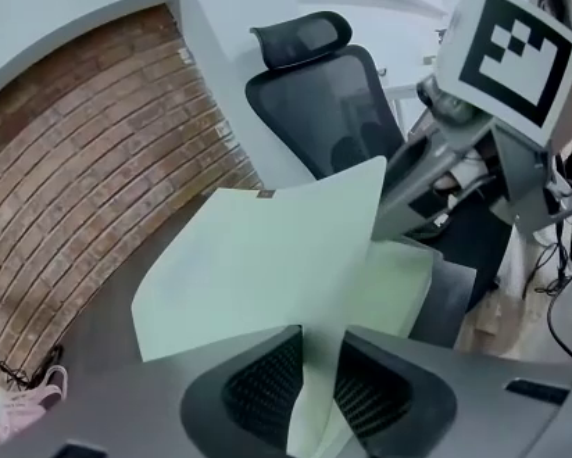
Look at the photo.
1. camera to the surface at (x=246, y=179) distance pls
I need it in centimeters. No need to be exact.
89 cm
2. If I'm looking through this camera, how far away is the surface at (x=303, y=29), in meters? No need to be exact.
0.50 m
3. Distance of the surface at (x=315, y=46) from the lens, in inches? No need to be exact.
21 in
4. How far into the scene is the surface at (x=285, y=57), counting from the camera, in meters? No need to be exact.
0.49 m
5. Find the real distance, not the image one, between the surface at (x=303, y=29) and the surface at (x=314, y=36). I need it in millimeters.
42 mm
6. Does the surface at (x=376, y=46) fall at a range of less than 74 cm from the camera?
no
